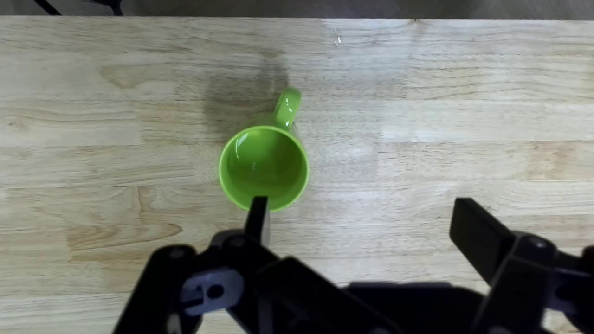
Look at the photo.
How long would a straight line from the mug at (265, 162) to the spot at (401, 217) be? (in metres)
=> 0.195 meters
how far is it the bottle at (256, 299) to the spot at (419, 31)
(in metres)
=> not in this picture
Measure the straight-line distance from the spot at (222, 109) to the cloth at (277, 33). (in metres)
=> cloth not found
